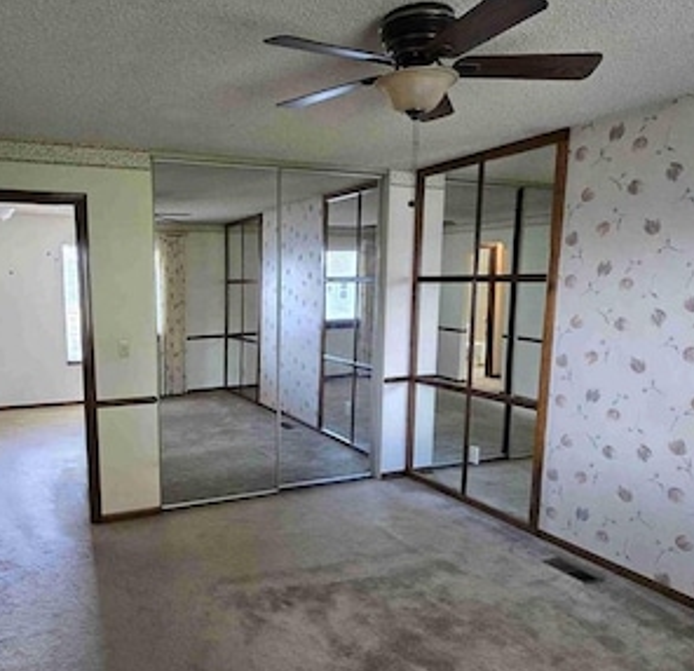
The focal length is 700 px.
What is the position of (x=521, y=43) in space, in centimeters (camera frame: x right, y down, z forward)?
(61, -98, 239)

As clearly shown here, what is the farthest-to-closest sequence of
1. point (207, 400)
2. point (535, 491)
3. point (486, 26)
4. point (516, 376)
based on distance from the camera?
1. point (207, 400)
2. point (516, 376)
3. point (535, 491)
4. point (486, 26)

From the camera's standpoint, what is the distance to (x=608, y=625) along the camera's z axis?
2.93m

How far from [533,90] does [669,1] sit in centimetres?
98

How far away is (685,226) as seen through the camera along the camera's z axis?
3008mm

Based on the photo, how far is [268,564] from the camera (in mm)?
3799

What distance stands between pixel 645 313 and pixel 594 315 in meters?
0.35

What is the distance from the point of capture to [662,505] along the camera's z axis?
3.13 meters

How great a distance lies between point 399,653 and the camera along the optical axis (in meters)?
2.80

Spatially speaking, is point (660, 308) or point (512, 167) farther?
point (512, 167)

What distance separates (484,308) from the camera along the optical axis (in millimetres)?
6844

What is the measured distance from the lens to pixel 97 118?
12.4 ft

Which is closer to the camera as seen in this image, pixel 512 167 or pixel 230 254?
pixel 512 167

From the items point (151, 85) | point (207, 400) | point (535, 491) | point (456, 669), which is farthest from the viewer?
point (207, 400)

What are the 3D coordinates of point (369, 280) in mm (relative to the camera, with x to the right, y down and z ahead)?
(216, -409, 5551)

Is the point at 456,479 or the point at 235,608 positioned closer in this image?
the point at 235,608

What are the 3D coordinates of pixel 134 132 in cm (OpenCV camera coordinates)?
(-109, -106, 408)

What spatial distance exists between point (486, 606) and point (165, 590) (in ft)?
5.12

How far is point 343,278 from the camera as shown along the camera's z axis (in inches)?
242

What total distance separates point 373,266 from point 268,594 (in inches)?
106

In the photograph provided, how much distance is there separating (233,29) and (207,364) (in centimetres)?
655

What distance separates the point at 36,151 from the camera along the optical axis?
14.3 ft

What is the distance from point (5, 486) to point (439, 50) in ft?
15.1
